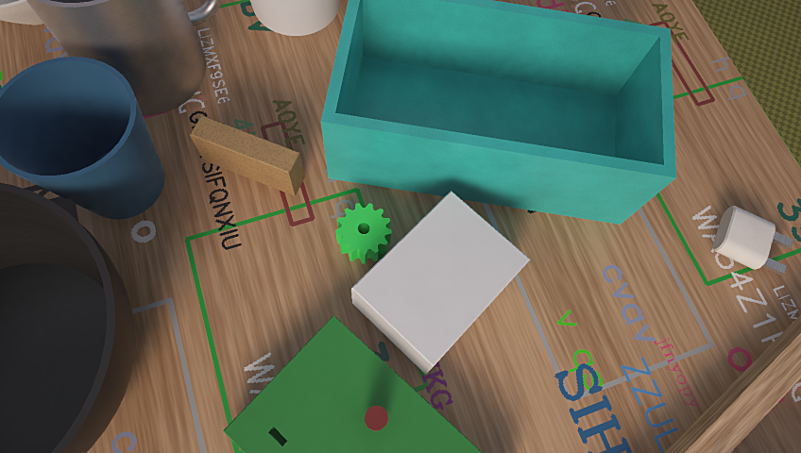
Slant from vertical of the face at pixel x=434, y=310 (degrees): 90 deg
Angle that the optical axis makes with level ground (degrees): 69 deg
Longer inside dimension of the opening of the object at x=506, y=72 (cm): 20 centimetres
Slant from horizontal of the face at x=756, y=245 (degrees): 1 deg
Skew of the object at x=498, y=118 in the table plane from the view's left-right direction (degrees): 8 deg
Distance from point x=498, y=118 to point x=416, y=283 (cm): 16 centimetres
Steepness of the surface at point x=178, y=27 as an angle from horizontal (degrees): 90 deg
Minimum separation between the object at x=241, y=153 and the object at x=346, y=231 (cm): 4 centimetres
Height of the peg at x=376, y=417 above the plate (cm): 2 centimetres
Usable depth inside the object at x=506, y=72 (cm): 7 centimetres
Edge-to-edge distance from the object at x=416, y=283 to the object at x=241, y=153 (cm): 8 centimetres
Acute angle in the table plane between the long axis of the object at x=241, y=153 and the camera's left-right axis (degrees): 21 deg
